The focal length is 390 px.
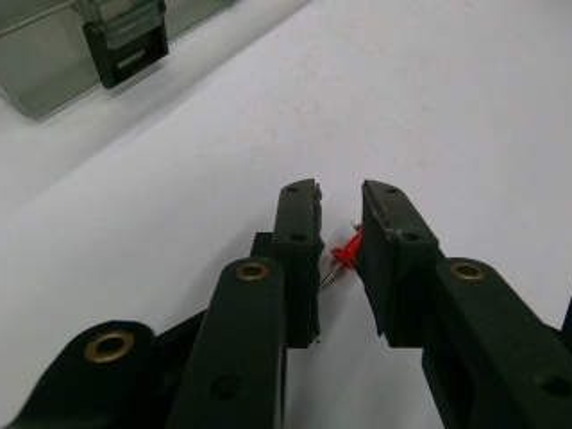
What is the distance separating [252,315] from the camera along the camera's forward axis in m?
0.062

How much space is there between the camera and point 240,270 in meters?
0.074

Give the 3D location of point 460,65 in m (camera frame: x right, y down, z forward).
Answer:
(0.083, -0.071, 0.178)

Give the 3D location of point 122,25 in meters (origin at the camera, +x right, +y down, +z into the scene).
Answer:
(-0.050, -0.058, 0.122)

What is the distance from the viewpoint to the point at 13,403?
0.310ft

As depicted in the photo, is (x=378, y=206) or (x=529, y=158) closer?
(x=378, y=206)

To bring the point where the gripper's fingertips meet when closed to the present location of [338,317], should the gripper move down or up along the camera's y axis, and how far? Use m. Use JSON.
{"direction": "down", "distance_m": 0.028}

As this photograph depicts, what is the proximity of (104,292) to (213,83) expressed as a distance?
85 millimetres

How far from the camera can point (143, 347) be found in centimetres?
6.0

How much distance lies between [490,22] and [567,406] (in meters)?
0.216

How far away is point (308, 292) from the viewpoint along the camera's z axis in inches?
3.05

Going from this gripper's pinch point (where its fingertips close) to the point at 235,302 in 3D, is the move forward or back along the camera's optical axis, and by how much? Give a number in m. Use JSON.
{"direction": "back", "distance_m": 0.045}

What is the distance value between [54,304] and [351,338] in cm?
8.0

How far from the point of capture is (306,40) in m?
0.170

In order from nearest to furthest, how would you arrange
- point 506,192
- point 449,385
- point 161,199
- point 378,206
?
point 449,385, point 378,206, point 161,199, point 506,192

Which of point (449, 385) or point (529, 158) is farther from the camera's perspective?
point (529, 158)

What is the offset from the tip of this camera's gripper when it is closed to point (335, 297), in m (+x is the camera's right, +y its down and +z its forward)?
(-0.003, 0.023, 0.006)

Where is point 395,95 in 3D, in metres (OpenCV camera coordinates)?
(0.047, -0.050, 0.161)

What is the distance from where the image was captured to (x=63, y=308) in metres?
0.105

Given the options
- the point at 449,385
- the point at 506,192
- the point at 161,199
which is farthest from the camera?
the point at 506,192

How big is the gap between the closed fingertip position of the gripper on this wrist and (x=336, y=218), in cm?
1.9

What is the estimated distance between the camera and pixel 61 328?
0.103 m

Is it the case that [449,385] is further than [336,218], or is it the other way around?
[336,218]

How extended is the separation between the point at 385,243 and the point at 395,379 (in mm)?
49

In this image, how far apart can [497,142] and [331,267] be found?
9.6 centimetres

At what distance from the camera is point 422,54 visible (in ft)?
0.583

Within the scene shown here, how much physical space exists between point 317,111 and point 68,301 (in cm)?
10.4
